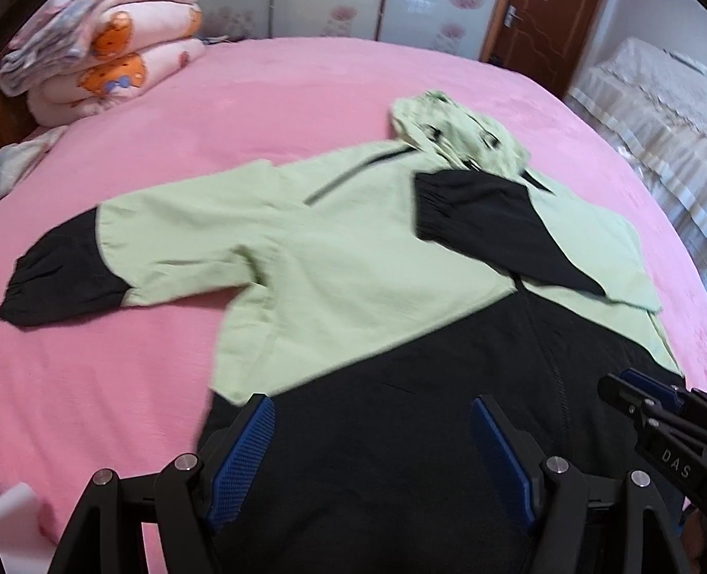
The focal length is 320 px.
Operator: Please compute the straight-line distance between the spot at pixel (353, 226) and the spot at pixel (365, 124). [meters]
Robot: approx. 0.30 meters
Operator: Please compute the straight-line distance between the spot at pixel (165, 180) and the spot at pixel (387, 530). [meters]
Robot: approx. 0.49 meters
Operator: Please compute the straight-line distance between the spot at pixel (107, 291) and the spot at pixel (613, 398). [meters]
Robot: approx. 0.45 meters
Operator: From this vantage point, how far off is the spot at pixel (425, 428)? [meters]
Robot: approx. 0.21 meters
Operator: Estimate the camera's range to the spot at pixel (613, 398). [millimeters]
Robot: approx. 145 millimeters
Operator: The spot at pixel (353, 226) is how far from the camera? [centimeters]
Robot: approx. 33 centimeters
